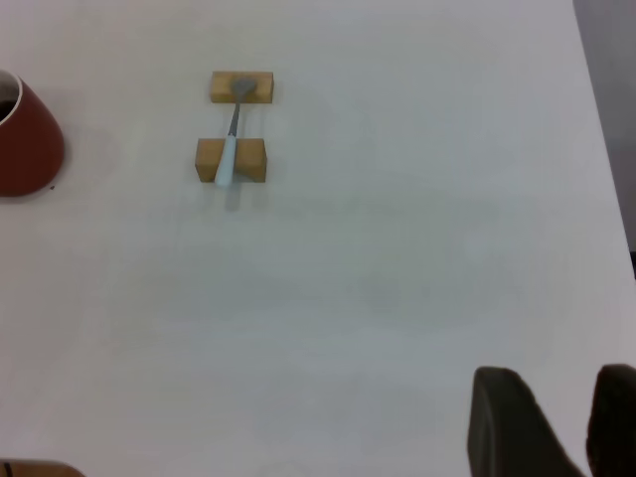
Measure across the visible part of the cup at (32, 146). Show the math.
Physical span ≈ 9.1 cm
Opposite edges: (32, 90), (32, 192)
Apparent span = 192 − 90 = 102 px
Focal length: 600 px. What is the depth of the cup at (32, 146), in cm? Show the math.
Depth = focal length × physical span ÷ apparent span = 600 × 9.1 ÷ 102 = 53.5 cm
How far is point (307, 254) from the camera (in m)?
0.53
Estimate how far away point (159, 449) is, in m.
0.45
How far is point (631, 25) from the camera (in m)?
0.81
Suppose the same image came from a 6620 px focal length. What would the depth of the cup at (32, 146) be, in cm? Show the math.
Depth = focal length × physical span ÷ apparent span = 6620 × 9.1 ÷ 102 = 590.6 cm
